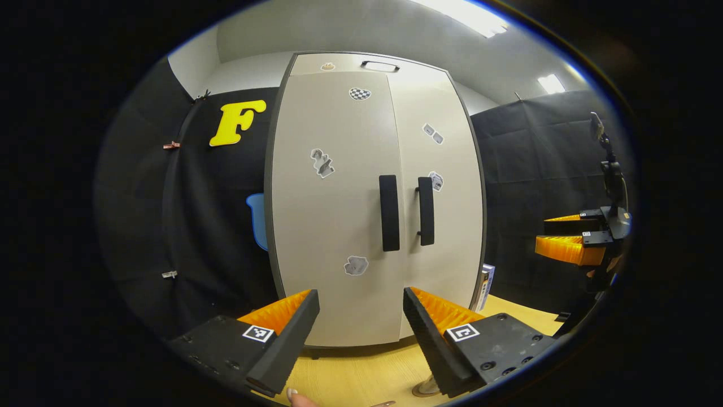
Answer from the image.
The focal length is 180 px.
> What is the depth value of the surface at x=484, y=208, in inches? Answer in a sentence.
From the lens, the surface at x=484, y=208 is about 15.8 in away.
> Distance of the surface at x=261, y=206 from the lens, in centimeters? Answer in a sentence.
The range from the camera to the surface at x=261, y=206 is 74.3 cm.
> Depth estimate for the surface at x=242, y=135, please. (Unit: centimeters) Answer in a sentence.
The range from the camera to the surface at x=242, y=135 is 70.8 cm.
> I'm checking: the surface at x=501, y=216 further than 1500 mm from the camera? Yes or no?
no
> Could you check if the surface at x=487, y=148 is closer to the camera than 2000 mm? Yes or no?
yes
